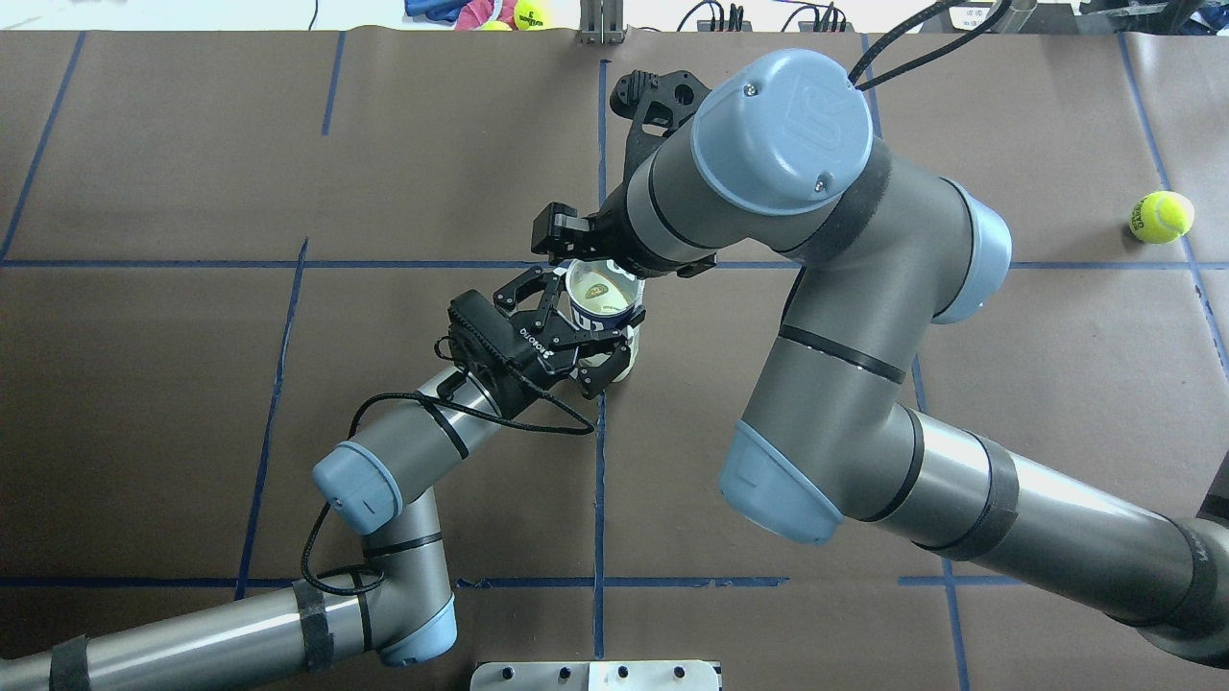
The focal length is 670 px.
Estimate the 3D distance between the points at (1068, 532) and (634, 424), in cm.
49.0
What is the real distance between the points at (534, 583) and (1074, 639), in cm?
60.0
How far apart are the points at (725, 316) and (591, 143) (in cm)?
32.4
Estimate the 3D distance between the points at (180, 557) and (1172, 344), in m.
1.24
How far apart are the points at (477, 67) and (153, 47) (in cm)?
49.6
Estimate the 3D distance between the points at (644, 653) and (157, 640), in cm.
45.2
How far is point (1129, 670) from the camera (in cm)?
73.2
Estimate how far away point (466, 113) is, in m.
0.98
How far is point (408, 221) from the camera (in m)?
0.92
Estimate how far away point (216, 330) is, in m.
0.86
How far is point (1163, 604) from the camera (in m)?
0.42
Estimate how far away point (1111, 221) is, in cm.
93.0
